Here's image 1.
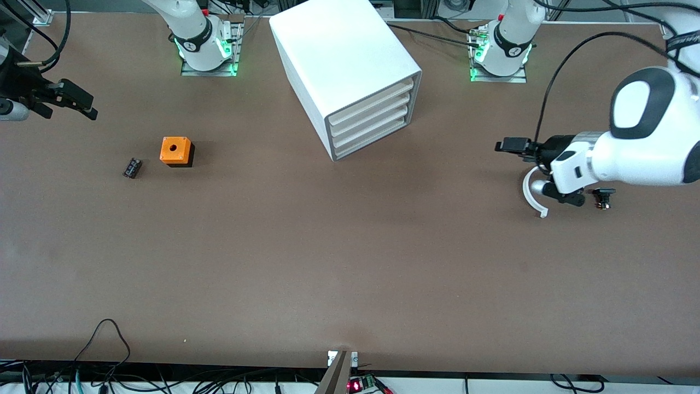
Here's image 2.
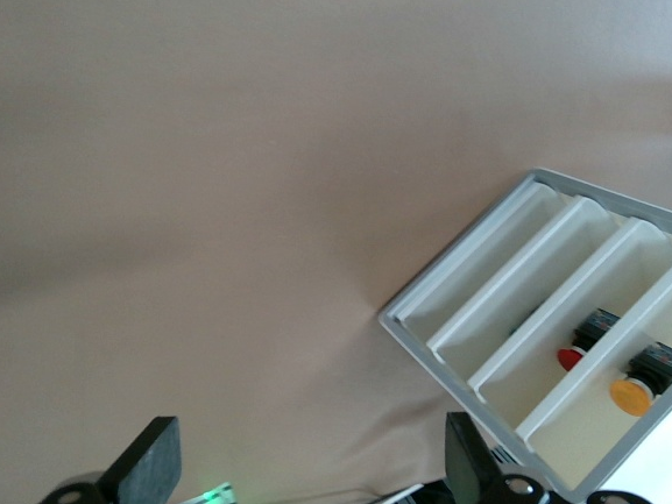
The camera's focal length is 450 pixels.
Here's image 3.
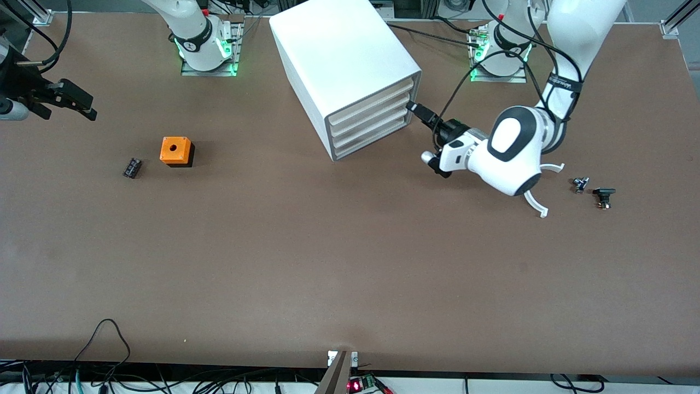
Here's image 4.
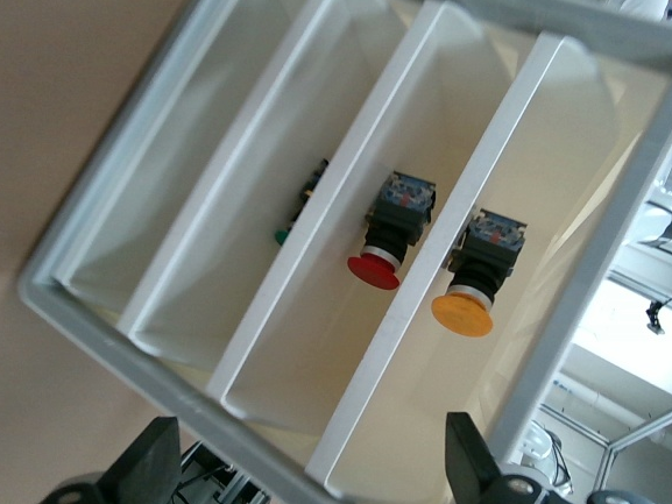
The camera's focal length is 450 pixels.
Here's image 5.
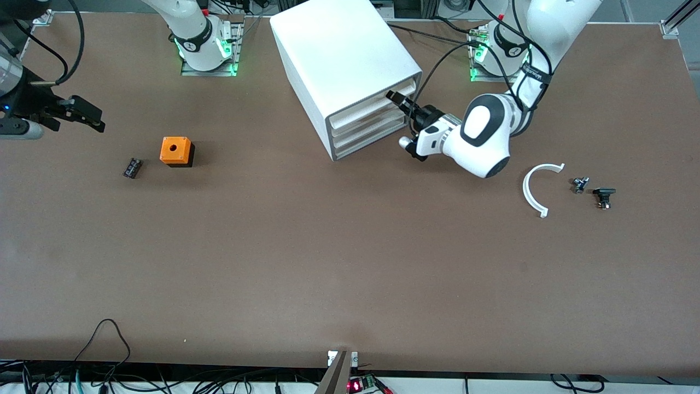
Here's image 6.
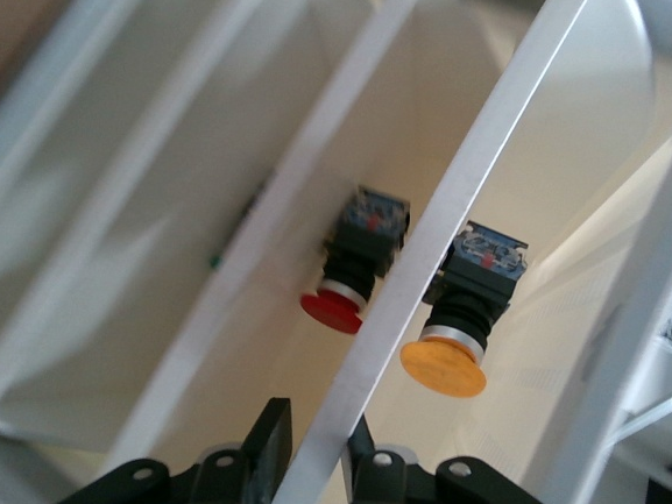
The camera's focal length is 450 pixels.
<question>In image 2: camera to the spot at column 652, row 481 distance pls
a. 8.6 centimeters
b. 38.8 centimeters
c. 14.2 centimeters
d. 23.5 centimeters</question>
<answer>b</answer>
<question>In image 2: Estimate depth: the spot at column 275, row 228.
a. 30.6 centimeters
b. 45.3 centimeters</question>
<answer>b</answer>
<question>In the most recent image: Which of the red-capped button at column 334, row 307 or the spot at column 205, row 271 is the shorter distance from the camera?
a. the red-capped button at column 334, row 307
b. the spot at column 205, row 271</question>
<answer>a</answer>
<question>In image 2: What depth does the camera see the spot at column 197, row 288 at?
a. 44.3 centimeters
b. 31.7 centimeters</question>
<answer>a</answer>
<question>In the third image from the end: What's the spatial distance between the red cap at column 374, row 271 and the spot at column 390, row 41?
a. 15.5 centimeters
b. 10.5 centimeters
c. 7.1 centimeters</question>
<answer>a</answer>
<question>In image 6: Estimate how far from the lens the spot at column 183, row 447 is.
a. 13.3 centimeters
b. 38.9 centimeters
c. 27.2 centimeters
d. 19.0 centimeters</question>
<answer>d</answer>
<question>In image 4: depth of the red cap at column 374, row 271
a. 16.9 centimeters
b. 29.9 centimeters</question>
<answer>b</answer>
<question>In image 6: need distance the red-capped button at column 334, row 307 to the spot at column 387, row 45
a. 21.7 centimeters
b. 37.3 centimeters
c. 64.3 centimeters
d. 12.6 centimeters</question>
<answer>d</answer>
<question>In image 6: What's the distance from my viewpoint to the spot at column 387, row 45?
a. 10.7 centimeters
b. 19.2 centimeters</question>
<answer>b</answer>
